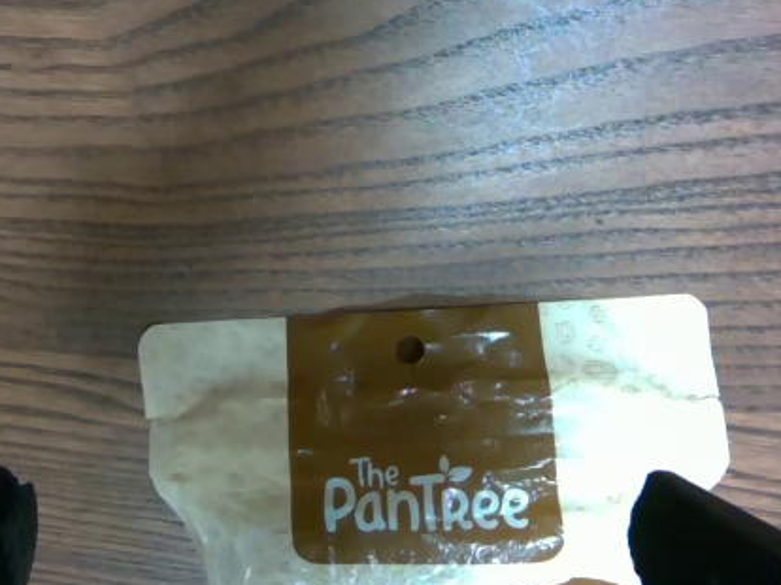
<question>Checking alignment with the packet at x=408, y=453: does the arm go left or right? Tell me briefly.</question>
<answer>Easy: right.</answer>
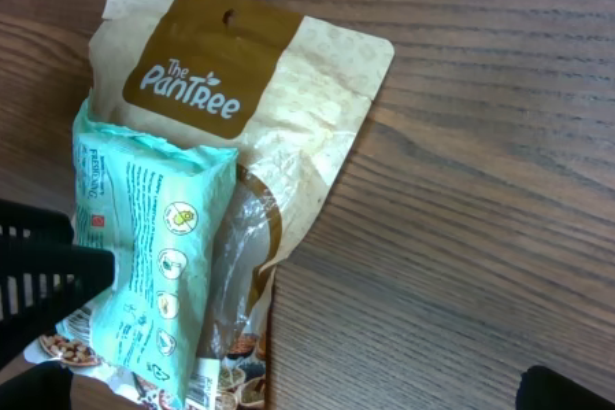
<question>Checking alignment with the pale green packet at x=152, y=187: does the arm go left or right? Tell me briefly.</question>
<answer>Easy: left.</answer>
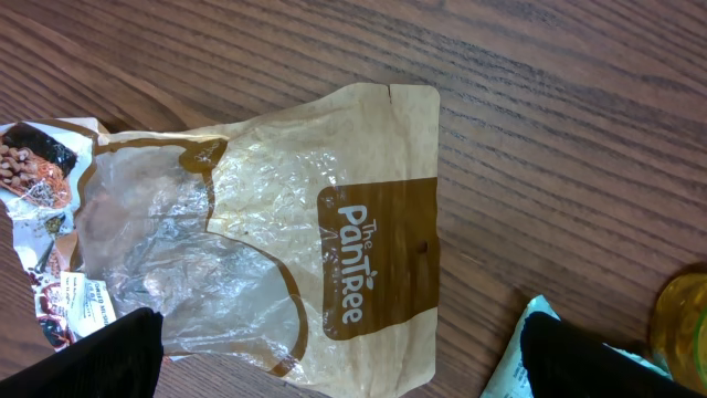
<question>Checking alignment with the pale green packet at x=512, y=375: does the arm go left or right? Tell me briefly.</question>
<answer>Easy: right.</answer>
